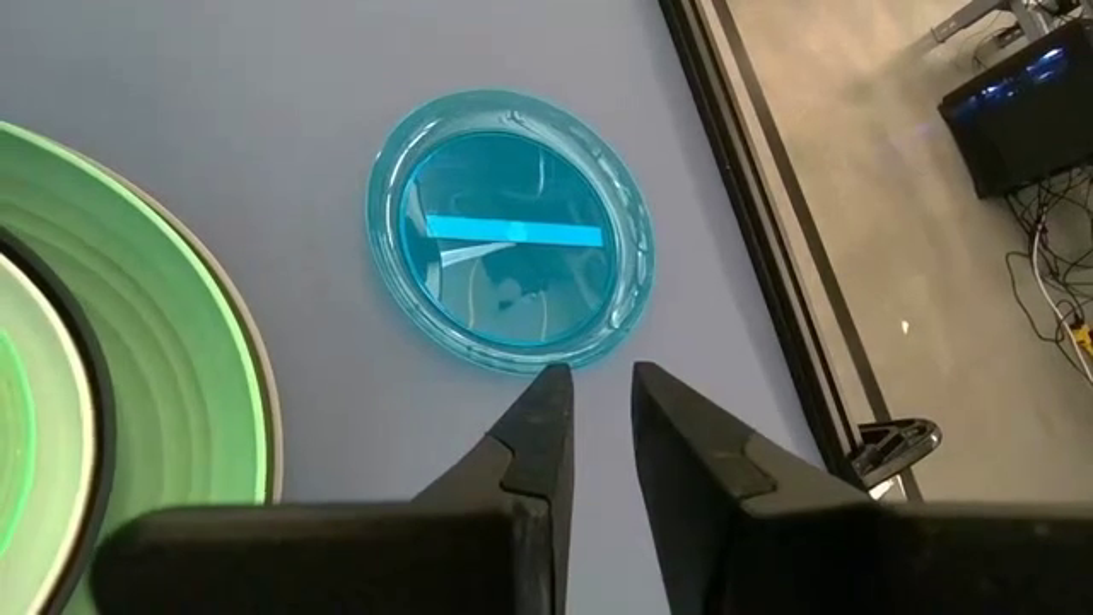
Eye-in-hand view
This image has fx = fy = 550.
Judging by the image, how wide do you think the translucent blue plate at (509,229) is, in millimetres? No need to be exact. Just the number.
164

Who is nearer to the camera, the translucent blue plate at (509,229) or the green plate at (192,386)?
green plate

